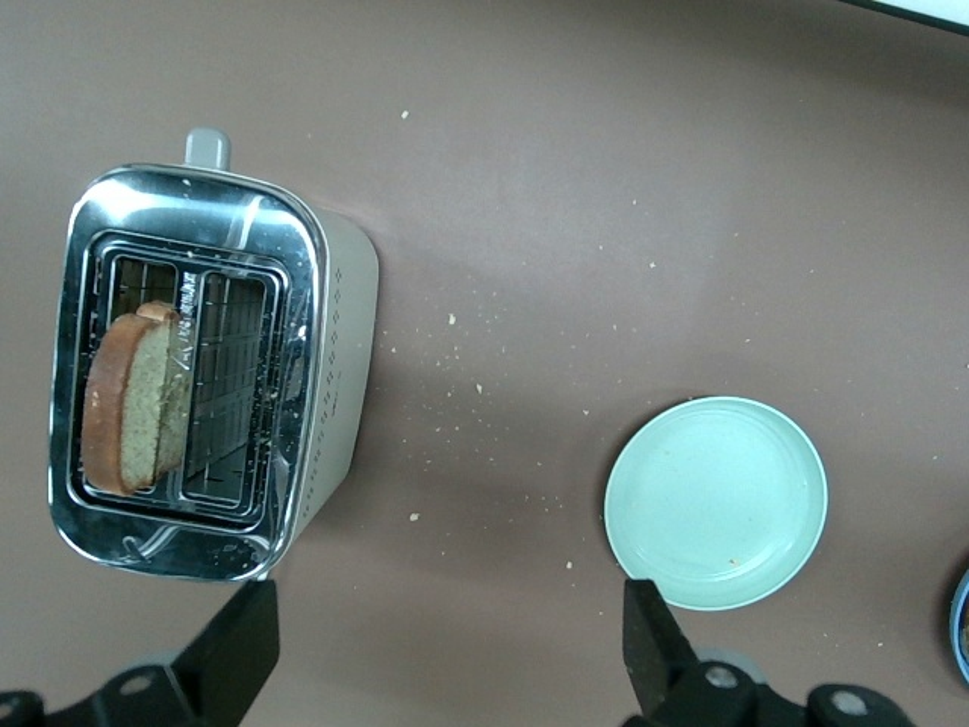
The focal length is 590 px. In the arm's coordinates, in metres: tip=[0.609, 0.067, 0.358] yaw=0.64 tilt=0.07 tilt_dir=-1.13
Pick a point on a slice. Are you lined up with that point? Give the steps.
Slice: at (137, 394)
Spot straight below the gripper: (483, 375)
Error right in the picture ≈ -0.179 m
Error up in the picture ≈ 0.030 m (as if seen from straight overhead; perspective puts the point's pixel below the landing spot)
Picture right, in the arm's axes = (cos(yaw), sin(yaw)) = (cos(0.64), sin(0.64)) = (0.802, 0.597)
Picture up, in the arm's axes = (-sin(yaw), cos(yaw)) = (-0.597, 0.802)
Move = error right * picture right + error up * picture up = -0.179 * (0.802, 0.597) + 0.030 * (-0.597, 0.802) = (-0.161, -0.083) m
Target = tip + move = (0.609, 0.067) + (-0.161, -0.083) = (0.448, -0.016) m
Distance to move = sqrt((-0.161)^2 + (-0.083)^2) = 0.181 m
Lined up (within 0.02 m)? 0.181 >= 0.02, so no
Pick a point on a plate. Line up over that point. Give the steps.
Plate: at (718, 488)
Spot straight below the gripper: (483, 375)
Error right in the picture ≈ 0.211 m
Error up in the picture ≈ -0.106 m
Picture right, in the arm's axes = (cos(yaw), sin(yaw)) = (cos(0.64), sin(0.64)) = (0.802, 0.597)
Picture up, in the arm's axes = (-sin(yaw), cos(yaw)) = (-0.597, 0.802)
Move = error right * picture right + error up * picture up = 0.211 * (0.802, 0.597) + (-0.106) * (-0.597, 0.802) = (0.233, 0.041) m
Target = tip + move = (0.609, 0.067) + (0.233, 0.041) = (0.842, 0.108) m
Distance to move = sqrt(0.233^2 + 0.041^2) = 0.237 m
Lined up to begin with (within 0.02 m)? 0.237 >= 0.02, so no
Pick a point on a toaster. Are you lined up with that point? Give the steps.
Toaster: at (267, 276)
Spot straight below the gripper: (483, 375)
Error right in the picture ≈ -0.118 m
Error up in the picture ≈ 0.090 m
Picture right, in the arm's axes = (cos(yaw), sin(yaw)) = (cos(0.64), sin(0.64)) = (0.802, 0.597)
Picture up, in the arm's axes = (-sin(yaw), cos(yaw)) = (-0.597, 0.802)
Move = error right * picture right + error up * picture up = -0.118 * (0.802, 0.597) + 0.090 * (-0.597, 0.802) = (-0.148, 0.002) m
Target = tip + move = (0.609, 0.067) + (-0.148, 0.002) = (0.461, 0.069) m
Distance to move = sqrt((-0.148)^2 + 0.002^2) = 0.148 m
Lined up (within 0.02 m)? 0.148 >= 0.02, so no
